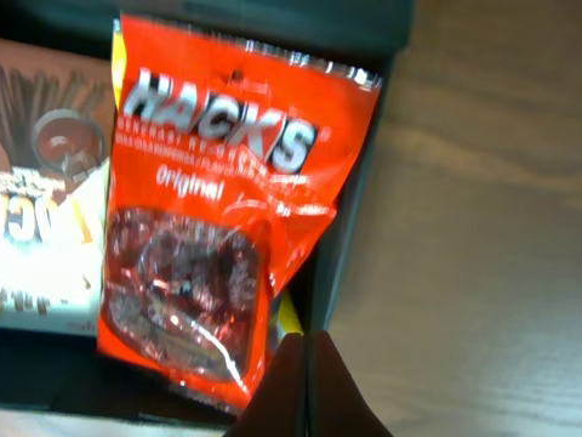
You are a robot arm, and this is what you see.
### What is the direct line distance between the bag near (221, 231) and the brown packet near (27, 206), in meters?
0.105 m

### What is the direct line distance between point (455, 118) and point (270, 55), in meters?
0.126 m

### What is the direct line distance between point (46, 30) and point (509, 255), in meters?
0.296 m

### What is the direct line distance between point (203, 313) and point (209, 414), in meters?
0.053 m

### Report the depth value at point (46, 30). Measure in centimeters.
19.7 cm

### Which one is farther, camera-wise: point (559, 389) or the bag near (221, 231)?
point (559, 389)

